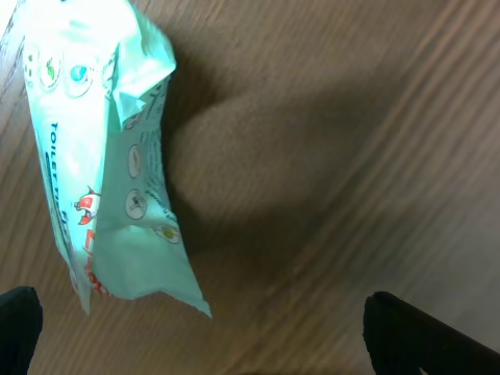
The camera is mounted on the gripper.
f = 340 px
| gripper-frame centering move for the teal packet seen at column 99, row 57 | 2.9 cm left / 6.3 cm up |
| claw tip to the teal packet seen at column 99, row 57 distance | 7.7 cm |
